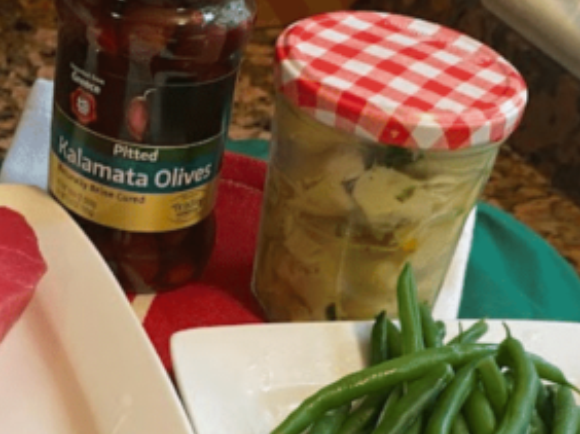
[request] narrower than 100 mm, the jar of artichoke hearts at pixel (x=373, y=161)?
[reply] Yep
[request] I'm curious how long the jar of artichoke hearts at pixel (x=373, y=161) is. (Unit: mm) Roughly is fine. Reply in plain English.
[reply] Around 111 mm long.
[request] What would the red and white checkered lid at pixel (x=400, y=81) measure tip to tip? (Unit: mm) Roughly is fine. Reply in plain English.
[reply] 86 mm.
